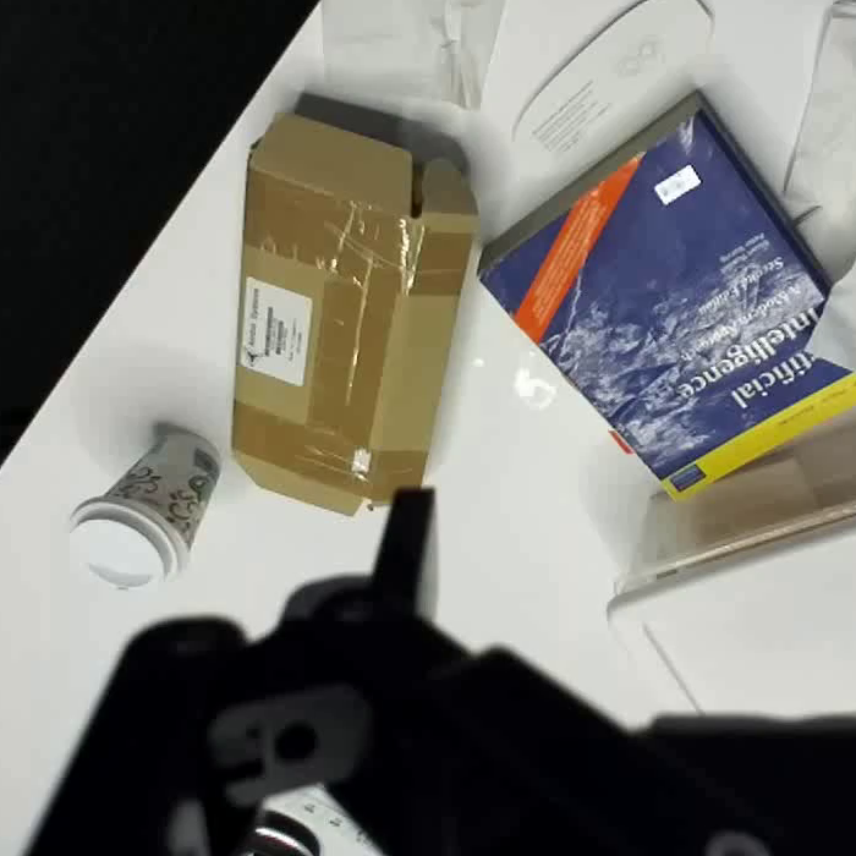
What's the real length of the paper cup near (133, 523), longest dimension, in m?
0.135 m.
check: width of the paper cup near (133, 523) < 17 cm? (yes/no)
Yes.
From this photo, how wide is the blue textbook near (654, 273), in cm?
17.9 cm.
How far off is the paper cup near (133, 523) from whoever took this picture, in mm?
670 mm.
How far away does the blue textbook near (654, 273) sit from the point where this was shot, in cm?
60.3 cm.
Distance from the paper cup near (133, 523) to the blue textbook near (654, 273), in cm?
42.2 cm.
